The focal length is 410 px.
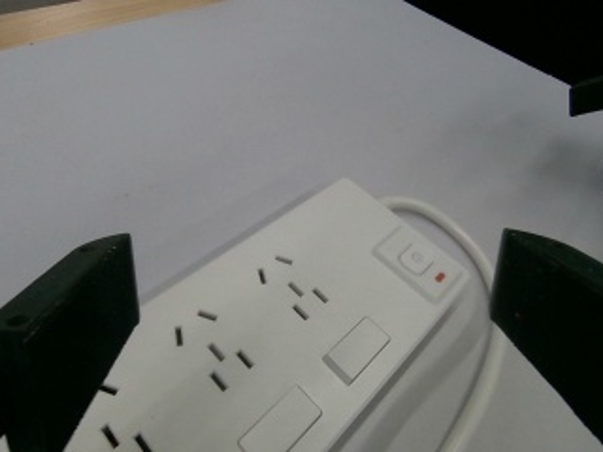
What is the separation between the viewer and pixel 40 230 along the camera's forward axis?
0.196 metres

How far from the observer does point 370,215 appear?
0.217m

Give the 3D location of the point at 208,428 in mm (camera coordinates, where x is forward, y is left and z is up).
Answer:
(136, 32, -68)

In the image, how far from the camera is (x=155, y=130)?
0.261 m

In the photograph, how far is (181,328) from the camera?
15.5cm

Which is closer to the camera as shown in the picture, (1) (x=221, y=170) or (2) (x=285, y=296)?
(2) (x=285, y=296)

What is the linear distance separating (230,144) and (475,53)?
0.312m

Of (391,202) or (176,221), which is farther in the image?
(391,202)

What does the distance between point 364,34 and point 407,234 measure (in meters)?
0.285

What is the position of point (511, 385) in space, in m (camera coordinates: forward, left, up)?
(0.199, -0.098, -0.075)

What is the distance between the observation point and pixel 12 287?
17.5 cm

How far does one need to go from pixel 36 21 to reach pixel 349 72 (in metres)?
0.284

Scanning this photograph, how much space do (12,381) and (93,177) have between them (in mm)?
190

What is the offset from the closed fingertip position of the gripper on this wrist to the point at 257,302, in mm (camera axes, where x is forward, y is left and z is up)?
(56, 20, -24)

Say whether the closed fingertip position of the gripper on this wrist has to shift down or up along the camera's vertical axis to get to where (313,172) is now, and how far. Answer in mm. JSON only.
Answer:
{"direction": "up", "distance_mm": 42}

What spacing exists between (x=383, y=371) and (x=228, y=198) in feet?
0.419

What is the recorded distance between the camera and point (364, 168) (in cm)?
27.9

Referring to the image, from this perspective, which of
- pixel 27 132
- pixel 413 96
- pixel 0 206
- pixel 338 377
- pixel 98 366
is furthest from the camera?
pixel 413 96

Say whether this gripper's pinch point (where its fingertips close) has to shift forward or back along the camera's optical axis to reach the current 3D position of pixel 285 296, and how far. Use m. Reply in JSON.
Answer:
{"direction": "forward", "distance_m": 0.061}

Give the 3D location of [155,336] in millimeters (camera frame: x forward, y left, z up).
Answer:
(151, 55, -42)

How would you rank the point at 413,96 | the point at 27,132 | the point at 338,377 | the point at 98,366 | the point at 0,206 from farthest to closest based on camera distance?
the point at 413,96 > the point at 27,132 > the point at 0,206 > the point at 338,377 > the point at 98,366

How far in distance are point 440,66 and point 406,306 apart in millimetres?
301

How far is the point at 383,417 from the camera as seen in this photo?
0.575 ft

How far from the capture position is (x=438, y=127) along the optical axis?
13.05 inches

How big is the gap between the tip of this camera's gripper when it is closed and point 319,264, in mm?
77

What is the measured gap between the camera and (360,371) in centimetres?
16.0
